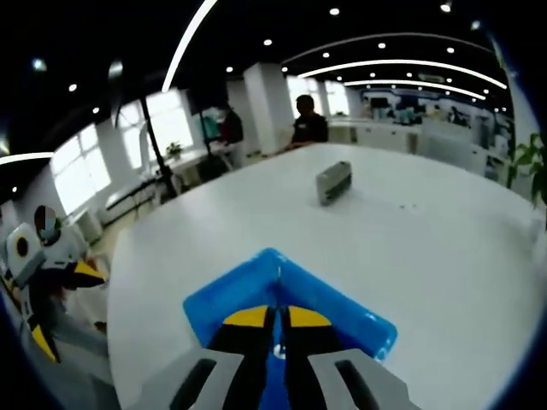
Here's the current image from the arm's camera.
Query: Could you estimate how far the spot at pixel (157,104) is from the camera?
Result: Roughly 106.0 inches from the viewpoint.
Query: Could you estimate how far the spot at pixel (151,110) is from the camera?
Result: Roughly 104.8 inches from the viewpoint.
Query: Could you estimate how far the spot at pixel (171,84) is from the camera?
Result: Roughly 106.9 inches from the viewpoint.
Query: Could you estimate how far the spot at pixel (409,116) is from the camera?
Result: Roughly 126.1 inches from the viewpoint.
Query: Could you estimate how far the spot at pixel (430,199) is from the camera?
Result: Roughly 12.6 inches from the viewpoint.
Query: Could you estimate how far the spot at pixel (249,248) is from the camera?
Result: Roughly 12.0 inches from the viewpoint.
